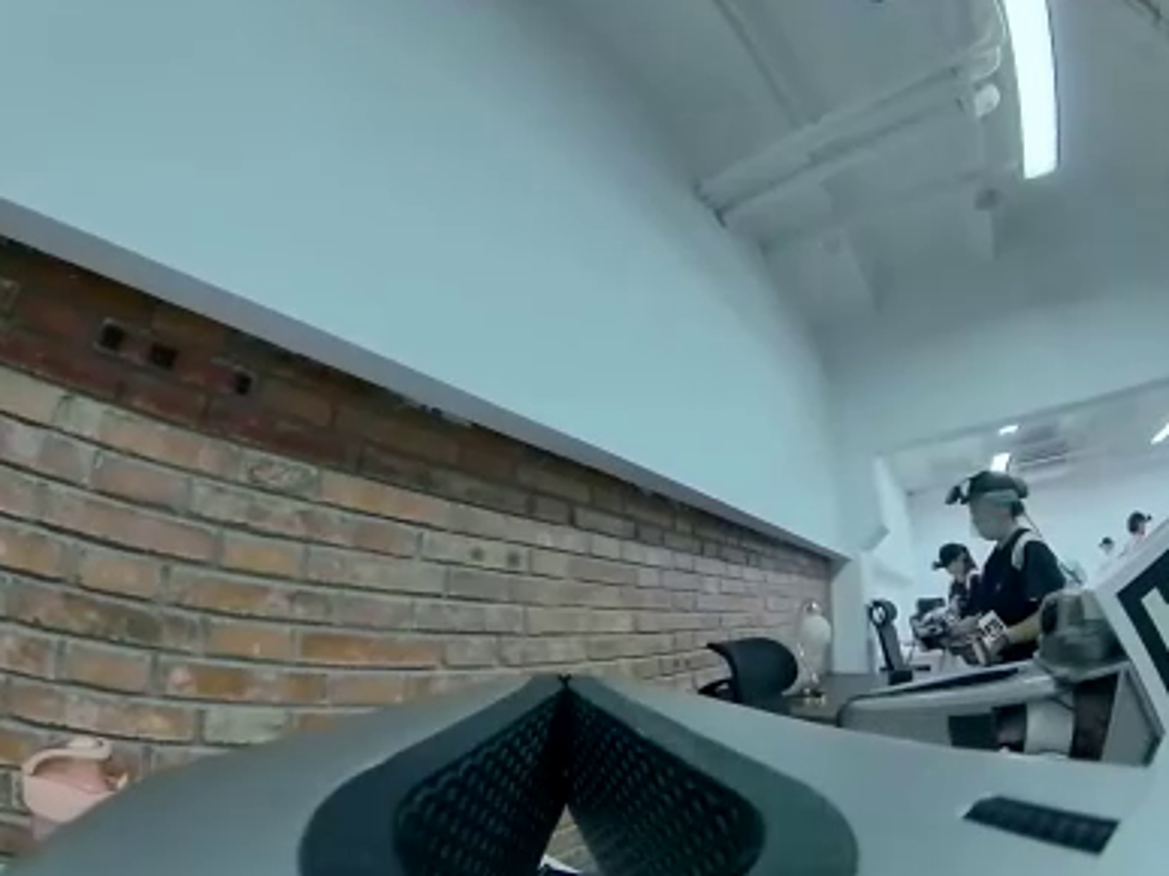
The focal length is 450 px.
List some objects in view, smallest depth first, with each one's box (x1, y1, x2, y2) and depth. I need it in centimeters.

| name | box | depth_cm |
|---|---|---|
| black office chair | [701, 637, 800, 710] | 103.8 |
| white vase | [794, 601, 834, 692] | 171.2 |

